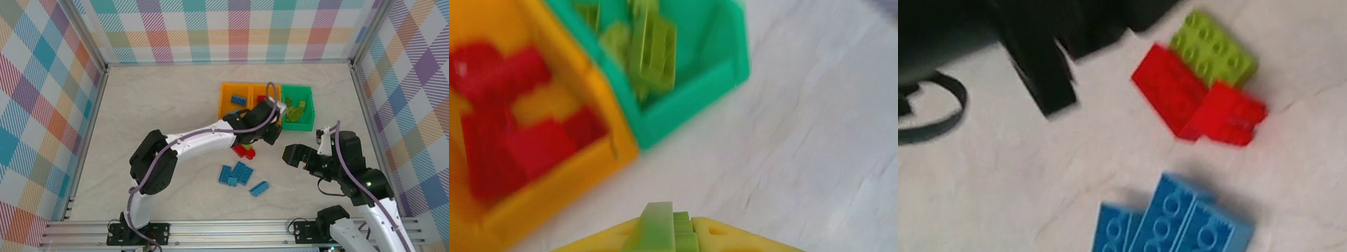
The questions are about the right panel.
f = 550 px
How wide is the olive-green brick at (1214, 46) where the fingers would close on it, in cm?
3.3 centimetres
